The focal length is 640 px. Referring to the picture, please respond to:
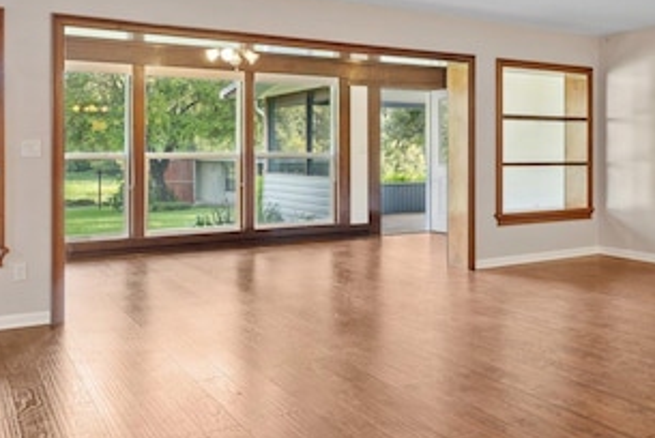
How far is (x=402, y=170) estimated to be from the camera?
11033 millimetres

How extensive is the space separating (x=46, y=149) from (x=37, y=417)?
216 centimetres

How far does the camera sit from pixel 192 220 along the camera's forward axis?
8.62 meters

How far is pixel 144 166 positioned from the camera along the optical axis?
8.16m

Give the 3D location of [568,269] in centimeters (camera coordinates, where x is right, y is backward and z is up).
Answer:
(245, -642, -49)

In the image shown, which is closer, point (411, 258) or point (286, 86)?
point (411, 258)

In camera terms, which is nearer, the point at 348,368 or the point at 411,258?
the point at 348,368

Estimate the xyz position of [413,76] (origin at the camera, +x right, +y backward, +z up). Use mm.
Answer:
(1320, -9500, 2191)

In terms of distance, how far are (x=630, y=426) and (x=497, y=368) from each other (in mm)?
872

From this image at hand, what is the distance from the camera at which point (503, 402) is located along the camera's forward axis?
122 inches

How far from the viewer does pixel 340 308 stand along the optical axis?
5039 millimetres

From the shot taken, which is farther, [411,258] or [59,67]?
[411,258]

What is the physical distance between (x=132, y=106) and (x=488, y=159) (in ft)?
14.6

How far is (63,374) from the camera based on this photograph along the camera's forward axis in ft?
11.9

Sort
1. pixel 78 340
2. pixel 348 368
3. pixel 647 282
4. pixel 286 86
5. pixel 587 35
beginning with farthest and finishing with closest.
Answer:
pixel 286 86
pixel 587 35
pixel 647 282
pixel 78 340
pixel 348 368

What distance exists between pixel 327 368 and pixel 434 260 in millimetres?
3724

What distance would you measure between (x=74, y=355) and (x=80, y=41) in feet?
15.5

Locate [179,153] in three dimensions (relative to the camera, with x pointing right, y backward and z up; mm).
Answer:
(-1899, -8382, 879)

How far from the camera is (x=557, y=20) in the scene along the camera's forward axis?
6.22 m

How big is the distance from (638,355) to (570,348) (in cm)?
38

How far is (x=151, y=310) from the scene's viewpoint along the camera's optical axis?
5.08 meters

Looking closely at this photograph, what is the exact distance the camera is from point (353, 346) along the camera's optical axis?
4016 millimetres

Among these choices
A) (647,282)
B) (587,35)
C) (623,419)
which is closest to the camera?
(623,419)
